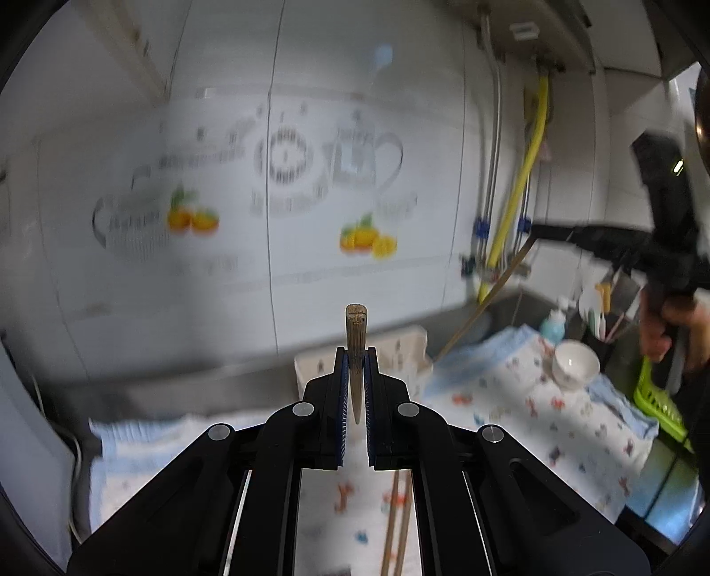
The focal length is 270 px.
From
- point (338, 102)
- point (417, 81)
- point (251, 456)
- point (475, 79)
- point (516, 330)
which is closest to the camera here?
point (251, 456)

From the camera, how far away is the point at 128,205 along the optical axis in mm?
221

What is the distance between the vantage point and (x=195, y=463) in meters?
0.050

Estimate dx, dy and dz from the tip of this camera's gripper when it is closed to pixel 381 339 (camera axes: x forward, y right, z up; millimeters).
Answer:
(255, 35, -40)

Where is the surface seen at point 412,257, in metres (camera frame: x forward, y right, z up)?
(0.451, 0.093, 0.050)

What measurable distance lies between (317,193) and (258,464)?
0.324m

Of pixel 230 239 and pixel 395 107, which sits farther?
pixel 395 107

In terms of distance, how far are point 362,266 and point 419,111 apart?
0.855 feet

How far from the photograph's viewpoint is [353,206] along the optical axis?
0.364 metres

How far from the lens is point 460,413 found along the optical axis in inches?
16.46

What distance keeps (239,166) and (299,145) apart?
77 millimetres

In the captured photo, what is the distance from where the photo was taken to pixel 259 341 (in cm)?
37.4

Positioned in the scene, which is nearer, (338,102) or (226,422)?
(338,102)

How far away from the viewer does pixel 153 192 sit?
23.3 cm

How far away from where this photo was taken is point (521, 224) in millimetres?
512

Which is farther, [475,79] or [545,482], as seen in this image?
[475,79]

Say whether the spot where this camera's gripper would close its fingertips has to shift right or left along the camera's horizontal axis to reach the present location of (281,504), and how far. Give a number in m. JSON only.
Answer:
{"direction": "left", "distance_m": 0.017}

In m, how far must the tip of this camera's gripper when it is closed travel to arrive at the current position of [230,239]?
0.249

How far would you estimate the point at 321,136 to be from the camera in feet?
1.001

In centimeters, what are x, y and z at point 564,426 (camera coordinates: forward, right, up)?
(35.2, 38.9, -26.2)

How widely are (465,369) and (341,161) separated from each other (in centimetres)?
46.5

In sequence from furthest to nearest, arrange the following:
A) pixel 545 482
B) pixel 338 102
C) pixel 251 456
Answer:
pixel 338 102 > pixel 251 456 > pixel 545 482

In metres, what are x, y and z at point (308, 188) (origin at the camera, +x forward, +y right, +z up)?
(0.326, -0.062, 0.124)

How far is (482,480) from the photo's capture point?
5.4 cm

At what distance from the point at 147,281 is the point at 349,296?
29.1 cm

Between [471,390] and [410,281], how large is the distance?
9.70 inches

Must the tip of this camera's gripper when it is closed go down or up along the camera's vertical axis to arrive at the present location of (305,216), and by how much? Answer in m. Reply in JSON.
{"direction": "up", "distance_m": 0.125}
